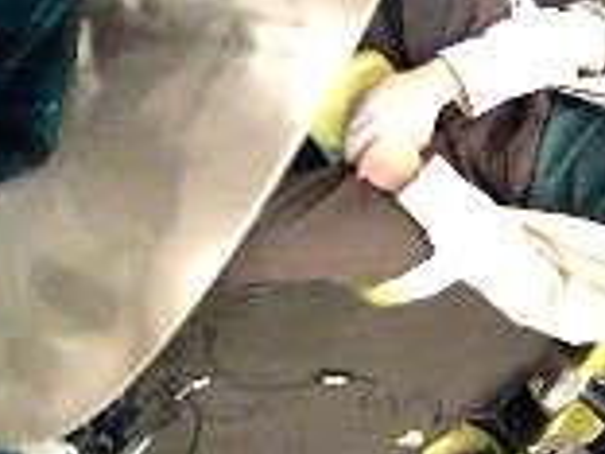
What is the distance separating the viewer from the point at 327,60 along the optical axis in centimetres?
13.3

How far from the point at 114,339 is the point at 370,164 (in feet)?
1.126

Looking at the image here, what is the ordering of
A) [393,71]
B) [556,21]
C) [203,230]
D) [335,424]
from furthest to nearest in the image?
[335,424] → [393,71] → [556,21] → [203,230]

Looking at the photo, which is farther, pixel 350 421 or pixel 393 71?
pixel 350 421

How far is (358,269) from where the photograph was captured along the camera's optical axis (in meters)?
0.405

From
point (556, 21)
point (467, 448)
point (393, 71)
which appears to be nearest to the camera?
point (556, 21)

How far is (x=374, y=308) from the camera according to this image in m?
1.156

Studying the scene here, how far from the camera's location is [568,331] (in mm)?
296

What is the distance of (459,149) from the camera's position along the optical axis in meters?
0.386

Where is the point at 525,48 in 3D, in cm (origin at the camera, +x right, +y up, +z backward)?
(26.1, 23.5, -26.1)

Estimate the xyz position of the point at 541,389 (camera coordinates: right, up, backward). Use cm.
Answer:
(232.6, -165.2, -199.9)

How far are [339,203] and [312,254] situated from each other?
77 millimetres

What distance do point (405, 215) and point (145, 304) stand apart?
1.090 feet

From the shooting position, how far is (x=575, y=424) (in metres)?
1.439

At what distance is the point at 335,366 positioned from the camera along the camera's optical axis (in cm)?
122.6

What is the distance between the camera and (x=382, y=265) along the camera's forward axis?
0.402 metres

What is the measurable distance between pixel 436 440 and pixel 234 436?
5.271ft

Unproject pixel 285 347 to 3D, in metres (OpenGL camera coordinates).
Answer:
(-0.084, -0.481, -1.131)

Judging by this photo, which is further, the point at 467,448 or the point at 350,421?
the point at 467,448

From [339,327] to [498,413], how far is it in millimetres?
2253

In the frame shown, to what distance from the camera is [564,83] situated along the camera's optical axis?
0.905 ft

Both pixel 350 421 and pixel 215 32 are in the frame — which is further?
pixel 350 421

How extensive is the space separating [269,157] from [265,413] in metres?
1.440
